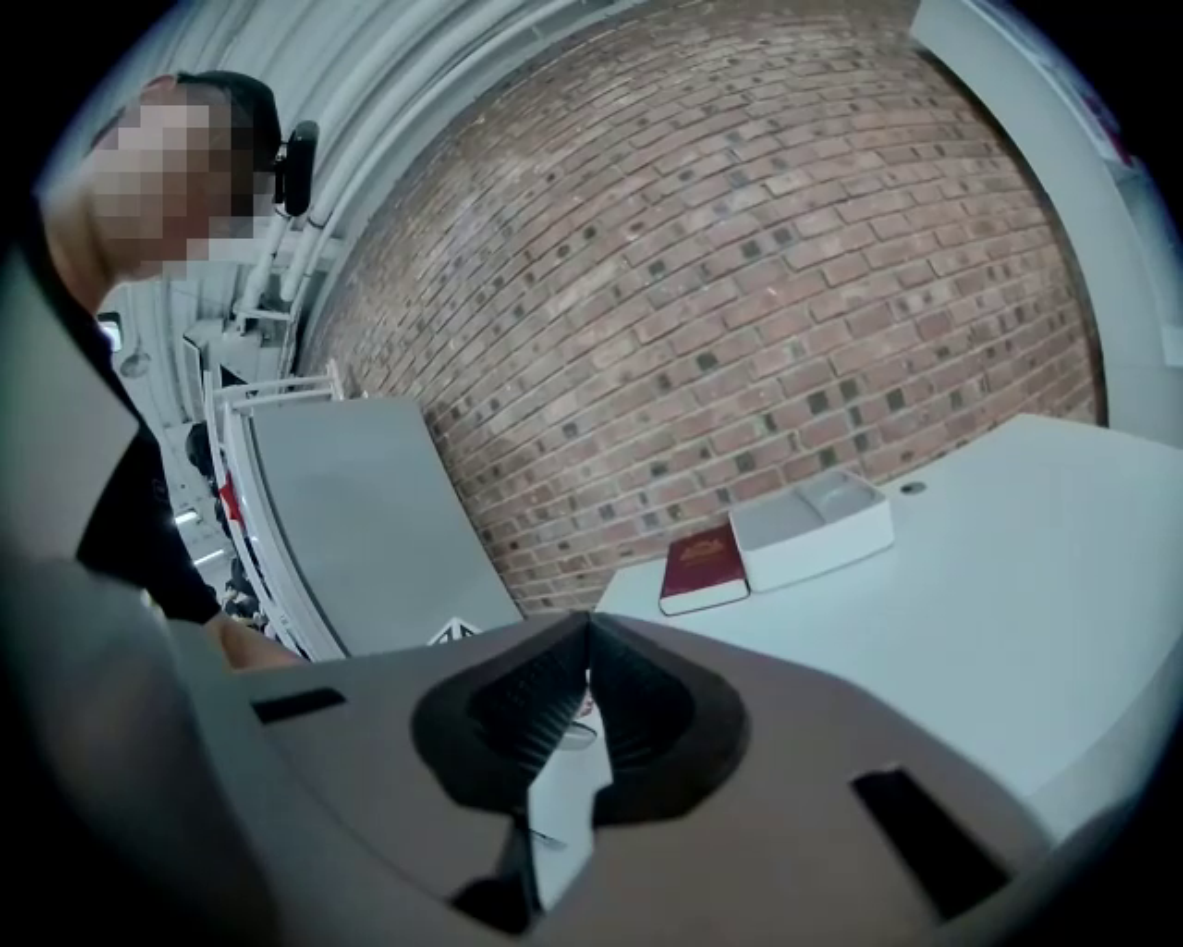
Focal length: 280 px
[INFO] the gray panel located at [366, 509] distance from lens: 562 millimetres
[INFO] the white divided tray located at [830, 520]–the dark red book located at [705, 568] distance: 232 millimetres
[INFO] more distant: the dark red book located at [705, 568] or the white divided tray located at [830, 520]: the dark red book
